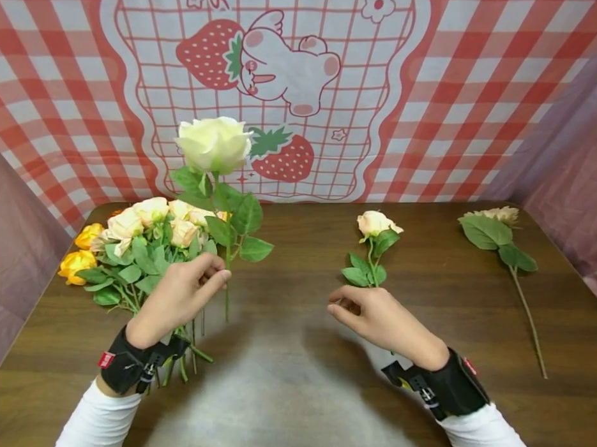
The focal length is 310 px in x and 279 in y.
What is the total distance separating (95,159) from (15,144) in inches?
5.29

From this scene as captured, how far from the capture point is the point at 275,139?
1.979ft

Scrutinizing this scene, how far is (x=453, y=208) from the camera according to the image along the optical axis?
0.794 metres

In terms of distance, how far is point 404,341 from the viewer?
38.7 cm

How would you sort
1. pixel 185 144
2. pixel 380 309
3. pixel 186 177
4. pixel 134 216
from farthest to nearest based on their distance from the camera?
1. pixel 134 216
2. pixel 380 309
3. pixel 186 177
4. pixel 185 144

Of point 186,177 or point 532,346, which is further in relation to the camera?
point 532,346

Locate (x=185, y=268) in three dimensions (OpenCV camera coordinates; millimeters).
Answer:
(-134, 60, 355)

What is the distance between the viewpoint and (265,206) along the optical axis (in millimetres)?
764

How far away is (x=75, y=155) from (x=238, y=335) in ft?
1.672

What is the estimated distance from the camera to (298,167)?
665 mm

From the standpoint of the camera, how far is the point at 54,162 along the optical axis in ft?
1.864

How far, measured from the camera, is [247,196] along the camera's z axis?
351 mm

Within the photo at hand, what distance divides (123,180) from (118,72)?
27.4 cm

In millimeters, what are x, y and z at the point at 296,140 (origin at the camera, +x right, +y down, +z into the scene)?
(-5, -180, 612)

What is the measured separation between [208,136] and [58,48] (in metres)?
0.371

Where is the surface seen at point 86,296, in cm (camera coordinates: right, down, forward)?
(-39.4, 15.0, 52.6)

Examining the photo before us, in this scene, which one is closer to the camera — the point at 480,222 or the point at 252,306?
the point at 252,306

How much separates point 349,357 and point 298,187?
1.280 ft

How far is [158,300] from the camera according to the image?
33.4 centimetres

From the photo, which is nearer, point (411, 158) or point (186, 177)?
point (186, 177)

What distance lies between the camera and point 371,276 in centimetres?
60.8

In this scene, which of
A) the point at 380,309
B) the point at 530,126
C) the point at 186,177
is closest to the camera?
the point at 186,177

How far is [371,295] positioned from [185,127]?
31.2 centimetres
